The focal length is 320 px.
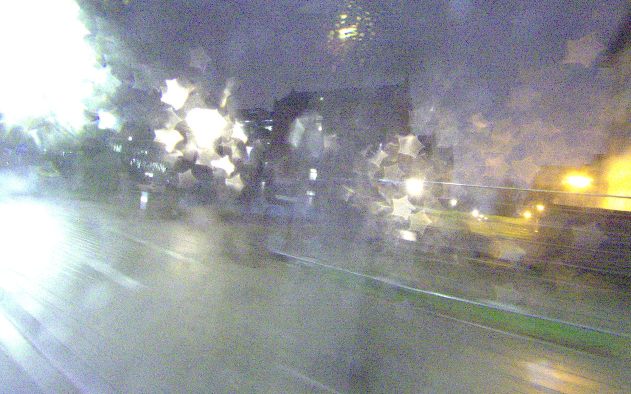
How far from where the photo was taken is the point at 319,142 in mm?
51764

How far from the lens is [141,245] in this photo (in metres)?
8.17

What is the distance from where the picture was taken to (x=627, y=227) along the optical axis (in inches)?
408

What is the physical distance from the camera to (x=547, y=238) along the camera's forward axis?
37.3 feet

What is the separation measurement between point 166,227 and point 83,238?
4668 millimetres

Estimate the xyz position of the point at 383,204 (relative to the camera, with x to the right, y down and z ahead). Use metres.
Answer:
(2.96, -0.08, 14.46)

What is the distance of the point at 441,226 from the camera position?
13.1 metres

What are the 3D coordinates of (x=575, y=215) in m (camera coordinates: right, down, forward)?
(8.86, 0.33, 11.11)

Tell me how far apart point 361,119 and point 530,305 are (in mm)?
5502

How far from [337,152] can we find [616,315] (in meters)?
6.74

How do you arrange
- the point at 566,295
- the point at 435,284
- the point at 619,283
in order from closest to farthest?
1. the point at 435,284
2. the point at 566,295
3. the point at 619,283

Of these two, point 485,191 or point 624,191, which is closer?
point 485,191

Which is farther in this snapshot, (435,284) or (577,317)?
(435,284)

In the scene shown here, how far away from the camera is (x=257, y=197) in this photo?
60.5m

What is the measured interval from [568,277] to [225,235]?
12.0m

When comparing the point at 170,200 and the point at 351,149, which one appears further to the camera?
the point at 170,200

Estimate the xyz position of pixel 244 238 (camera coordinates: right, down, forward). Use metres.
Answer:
(-2.69, 1.16, 12.02)

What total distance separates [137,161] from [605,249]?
74836 mm

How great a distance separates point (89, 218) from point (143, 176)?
63.1 m

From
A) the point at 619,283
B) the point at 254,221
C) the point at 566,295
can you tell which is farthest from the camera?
the point at 254,221

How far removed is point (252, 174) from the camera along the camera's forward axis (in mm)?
59083

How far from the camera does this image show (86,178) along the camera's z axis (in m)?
20.0

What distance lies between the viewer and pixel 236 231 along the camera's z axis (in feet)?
44.0
